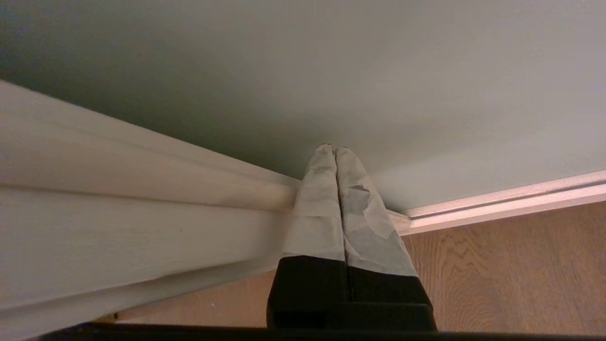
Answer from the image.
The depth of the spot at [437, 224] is 0.70 m.
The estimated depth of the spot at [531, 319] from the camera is 0.62 m.
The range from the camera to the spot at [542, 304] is 0.62 m.
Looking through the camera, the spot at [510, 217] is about 0.67 m away.
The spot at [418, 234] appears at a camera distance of 0.73 m.
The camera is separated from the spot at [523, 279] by 0.64 m.
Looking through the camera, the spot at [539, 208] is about 0.64 m away.
